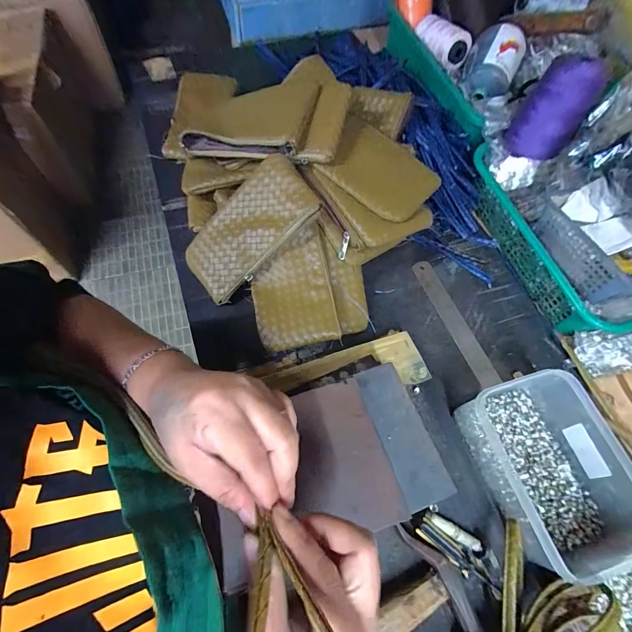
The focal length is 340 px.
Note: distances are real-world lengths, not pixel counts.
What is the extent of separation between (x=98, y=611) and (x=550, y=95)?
717 millimetres

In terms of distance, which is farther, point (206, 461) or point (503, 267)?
point (503, 267)

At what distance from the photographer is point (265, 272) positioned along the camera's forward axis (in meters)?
0.484

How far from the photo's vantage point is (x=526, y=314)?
1.732 ft

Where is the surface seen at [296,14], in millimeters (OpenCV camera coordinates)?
(-56, -746, 899)

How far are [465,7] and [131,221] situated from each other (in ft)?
4.528

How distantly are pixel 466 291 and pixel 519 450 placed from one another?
0.233 m

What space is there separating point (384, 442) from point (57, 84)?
1.871 meters

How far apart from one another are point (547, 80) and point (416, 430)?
0.512 m

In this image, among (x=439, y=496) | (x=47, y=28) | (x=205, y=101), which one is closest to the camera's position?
(x=439, y=496)

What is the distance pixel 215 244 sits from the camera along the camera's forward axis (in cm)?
48.1

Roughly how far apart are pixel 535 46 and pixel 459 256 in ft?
1.247

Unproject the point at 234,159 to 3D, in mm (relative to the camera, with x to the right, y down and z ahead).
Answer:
(-128, -238, 530)

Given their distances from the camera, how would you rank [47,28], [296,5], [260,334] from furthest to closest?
[47,28], [296,5], [260,334]

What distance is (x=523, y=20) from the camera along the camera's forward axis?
2.076 feet

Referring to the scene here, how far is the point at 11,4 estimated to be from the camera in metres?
1.470

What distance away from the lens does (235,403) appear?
177 millimetres

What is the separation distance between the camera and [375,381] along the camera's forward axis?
14.17 inches

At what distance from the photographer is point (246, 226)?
0.472 metres

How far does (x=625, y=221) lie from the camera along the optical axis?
1.647 ft

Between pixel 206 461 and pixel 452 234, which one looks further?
pixel 452 234

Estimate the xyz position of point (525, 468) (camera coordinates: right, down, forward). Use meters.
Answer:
(0.254, 0.189, 0.420)

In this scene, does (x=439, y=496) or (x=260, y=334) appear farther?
(x=260, y=334)
